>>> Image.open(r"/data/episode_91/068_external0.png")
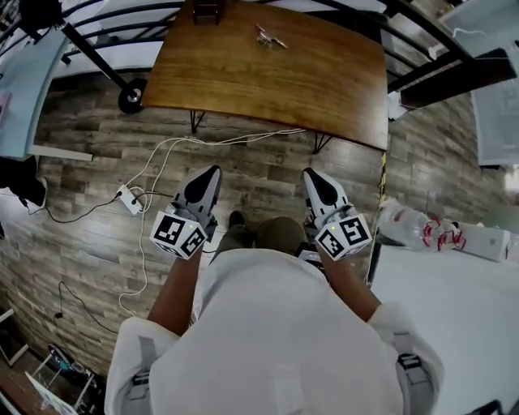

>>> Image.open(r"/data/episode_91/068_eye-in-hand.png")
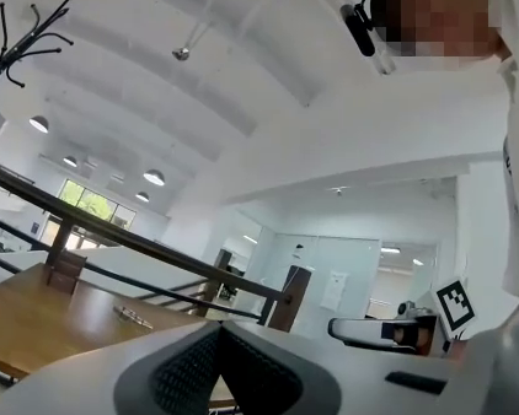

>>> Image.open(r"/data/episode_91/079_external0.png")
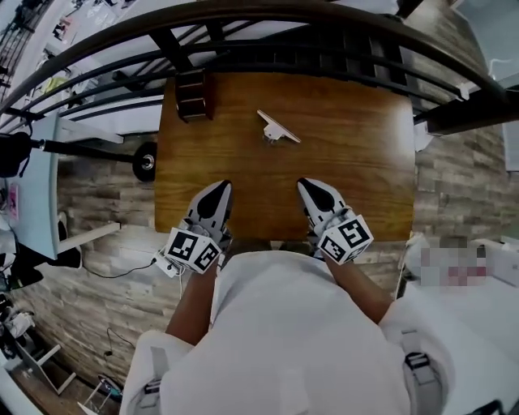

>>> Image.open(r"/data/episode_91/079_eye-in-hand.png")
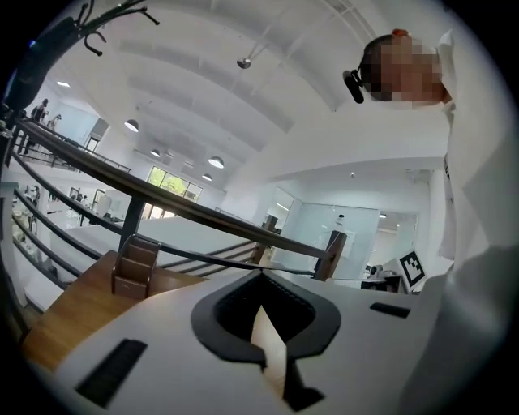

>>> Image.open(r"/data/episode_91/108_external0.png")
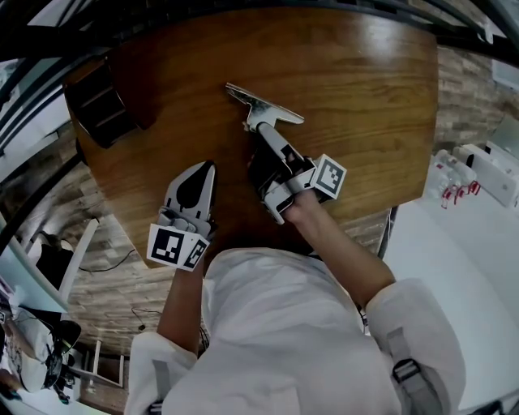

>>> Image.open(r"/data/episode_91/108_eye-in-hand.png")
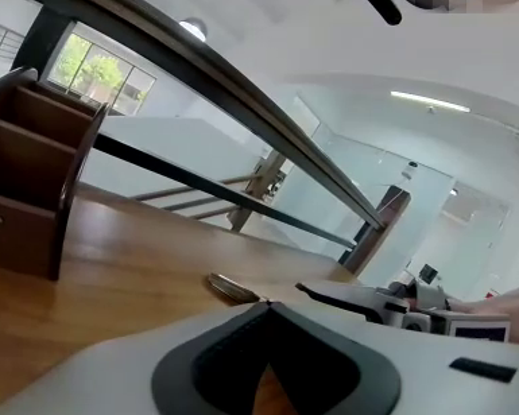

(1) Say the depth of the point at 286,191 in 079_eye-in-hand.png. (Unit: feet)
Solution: Approximately 13.5 ft.
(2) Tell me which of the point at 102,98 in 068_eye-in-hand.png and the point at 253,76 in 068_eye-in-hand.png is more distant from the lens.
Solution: The point at 102,98 in 068_eye-in-hand.png.
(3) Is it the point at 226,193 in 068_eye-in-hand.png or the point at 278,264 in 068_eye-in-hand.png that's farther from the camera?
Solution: The point at 278,264 in 068_eye-in-hand.png.
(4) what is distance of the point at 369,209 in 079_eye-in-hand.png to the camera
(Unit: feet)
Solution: Approximately 8.1 ft.
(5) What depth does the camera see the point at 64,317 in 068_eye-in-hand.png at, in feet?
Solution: Approximately 0.9 ft.
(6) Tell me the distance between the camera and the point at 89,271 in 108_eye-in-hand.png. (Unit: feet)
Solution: Approximately 0.5 ft.
